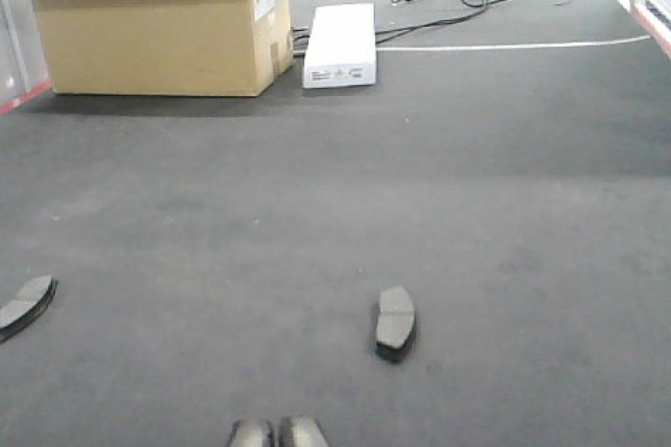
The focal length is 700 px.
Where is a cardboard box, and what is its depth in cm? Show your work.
Pixel: (119, 34)
Endpoints: (41, 36), (290, 36)
Span in pixels = 290 − 41 = 249 px
Physical span ≈ 50.2 cm
Depth = focal length × physical span / span in pixels = 700 × 50.2 / 249 = 141.1 cm
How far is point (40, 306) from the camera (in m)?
0.733
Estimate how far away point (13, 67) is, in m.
1.526
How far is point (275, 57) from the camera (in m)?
1.413
